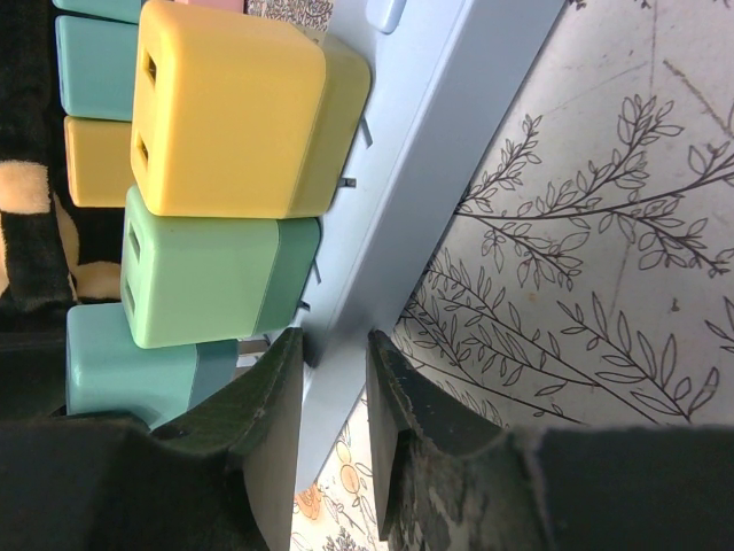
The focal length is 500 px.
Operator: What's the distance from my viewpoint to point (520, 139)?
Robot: About 11.5 centimeters from the camera.
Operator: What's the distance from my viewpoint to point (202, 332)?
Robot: About 13.1 centimeters from the camera.
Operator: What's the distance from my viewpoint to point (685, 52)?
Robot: About 8.7 centimeters from the camera.
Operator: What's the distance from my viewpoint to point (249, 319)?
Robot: About 13.7 centimeters from the camera.
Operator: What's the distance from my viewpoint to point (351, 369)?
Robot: About 15.8 centimeters from the camera.
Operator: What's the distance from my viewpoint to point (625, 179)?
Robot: About 9.7 centimeters from the camera.
